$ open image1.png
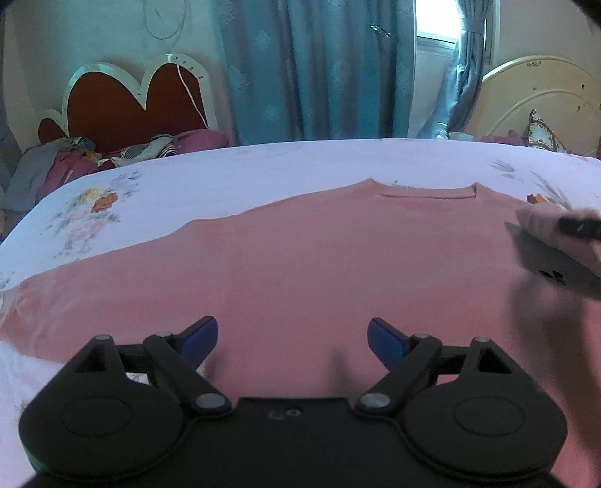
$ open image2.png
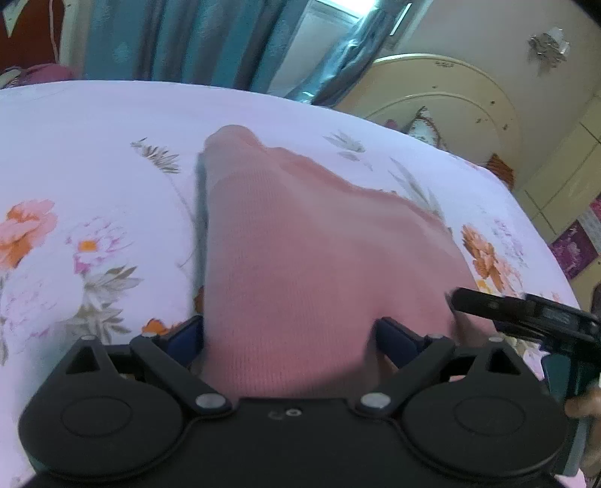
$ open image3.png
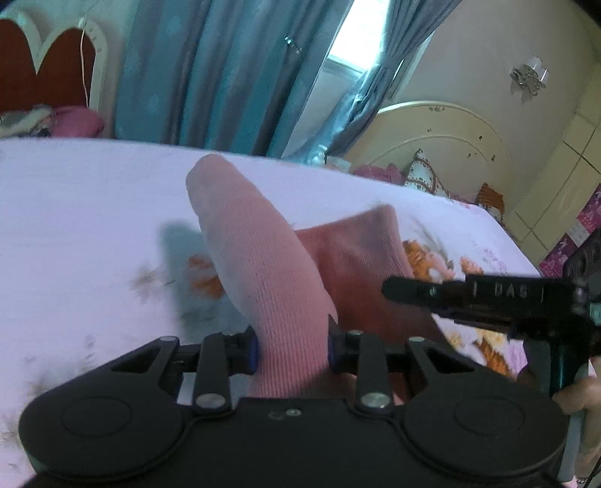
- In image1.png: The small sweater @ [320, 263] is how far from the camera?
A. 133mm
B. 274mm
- B
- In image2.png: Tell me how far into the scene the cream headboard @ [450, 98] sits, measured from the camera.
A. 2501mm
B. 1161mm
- B
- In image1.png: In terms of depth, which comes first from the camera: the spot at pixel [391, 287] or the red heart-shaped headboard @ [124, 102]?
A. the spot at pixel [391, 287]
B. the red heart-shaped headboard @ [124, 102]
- A
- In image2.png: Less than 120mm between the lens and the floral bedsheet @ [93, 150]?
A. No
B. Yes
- A
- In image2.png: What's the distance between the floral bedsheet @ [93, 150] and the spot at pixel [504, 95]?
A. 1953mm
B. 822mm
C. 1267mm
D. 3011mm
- A
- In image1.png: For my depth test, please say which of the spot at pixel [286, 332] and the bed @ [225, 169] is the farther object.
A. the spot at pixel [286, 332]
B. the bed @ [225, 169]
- B
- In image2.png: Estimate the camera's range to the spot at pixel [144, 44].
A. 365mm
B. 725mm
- B
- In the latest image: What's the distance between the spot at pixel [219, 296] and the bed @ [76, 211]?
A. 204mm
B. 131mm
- A
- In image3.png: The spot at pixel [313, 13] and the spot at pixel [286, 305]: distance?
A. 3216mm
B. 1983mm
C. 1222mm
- C
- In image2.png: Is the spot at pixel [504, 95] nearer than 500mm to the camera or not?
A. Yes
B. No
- B
